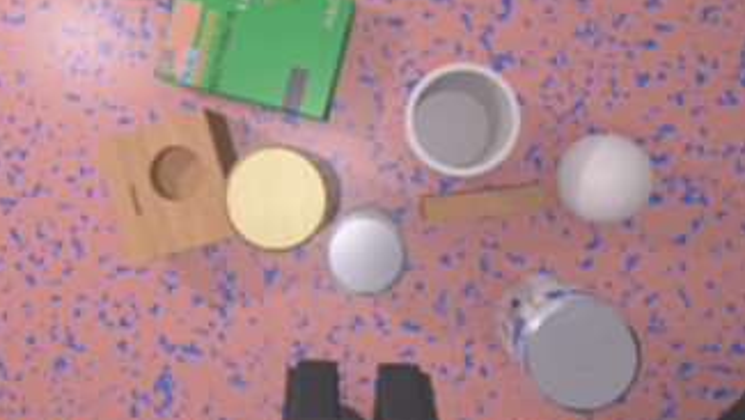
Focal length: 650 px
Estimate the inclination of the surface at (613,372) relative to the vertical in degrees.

90

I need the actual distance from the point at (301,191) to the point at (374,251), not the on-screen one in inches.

2.6

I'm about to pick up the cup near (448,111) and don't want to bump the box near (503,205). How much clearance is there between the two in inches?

0.6

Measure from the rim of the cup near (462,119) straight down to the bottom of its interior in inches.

3.6

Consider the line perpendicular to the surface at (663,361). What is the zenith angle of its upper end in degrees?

0

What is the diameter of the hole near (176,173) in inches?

1.7

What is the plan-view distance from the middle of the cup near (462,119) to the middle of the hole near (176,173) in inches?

8.3

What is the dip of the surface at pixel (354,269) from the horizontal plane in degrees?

0

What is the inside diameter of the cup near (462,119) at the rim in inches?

2.6

